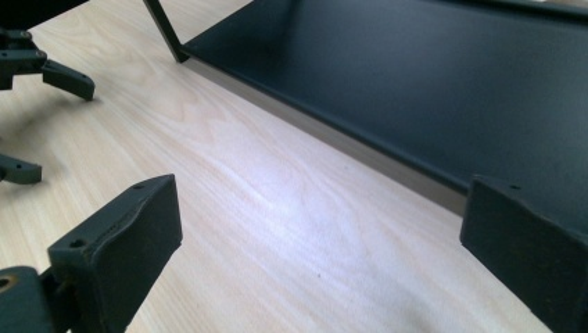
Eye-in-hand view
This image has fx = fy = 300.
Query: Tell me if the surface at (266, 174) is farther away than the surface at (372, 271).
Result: Yep
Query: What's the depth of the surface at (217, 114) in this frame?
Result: 228 mm
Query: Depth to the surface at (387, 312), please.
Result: 128 mm
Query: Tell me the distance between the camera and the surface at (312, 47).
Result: 247 mm
